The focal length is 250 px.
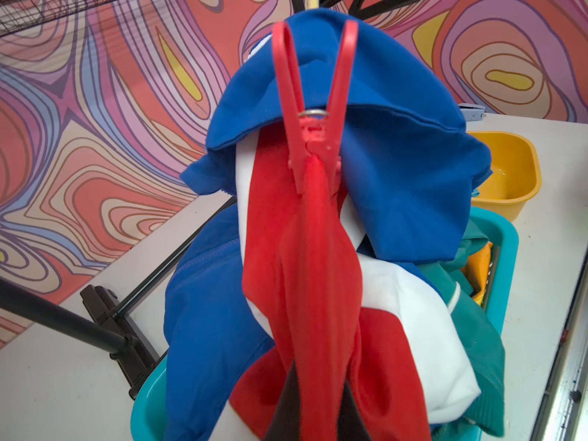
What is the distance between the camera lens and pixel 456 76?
0.59 metres

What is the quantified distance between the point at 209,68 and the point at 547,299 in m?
0.77

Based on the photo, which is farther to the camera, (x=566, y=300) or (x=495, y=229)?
(x=566, y=300)

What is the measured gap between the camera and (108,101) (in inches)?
21.19

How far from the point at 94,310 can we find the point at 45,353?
0.427ft

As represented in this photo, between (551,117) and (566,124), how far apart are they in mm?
89

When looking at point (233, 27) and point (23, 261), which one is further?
point (233, 27)

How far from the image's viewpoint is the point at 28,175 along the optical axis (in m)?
0.50

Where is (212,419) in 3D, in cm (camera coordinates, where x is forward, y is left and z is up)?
(17.6, 5.5, -12.8)

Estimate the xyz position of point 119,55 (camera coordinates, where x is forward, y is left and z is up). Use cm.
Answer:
(52.6, 35.0, 31.3)

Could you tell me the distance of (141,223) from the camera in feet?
2.13

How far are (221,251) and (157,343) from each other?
26.8 cm

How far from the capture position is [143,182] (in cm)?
62.5

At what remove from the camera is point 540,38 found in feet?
1.43

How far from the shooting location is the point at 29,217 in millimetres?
520

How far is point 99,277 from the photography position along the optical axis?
579mm

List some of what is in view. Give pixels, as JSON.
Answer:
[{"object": "red clothespin", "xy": [314, 114]}]

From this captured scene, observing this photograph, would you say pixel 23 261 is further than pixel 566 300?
Yes
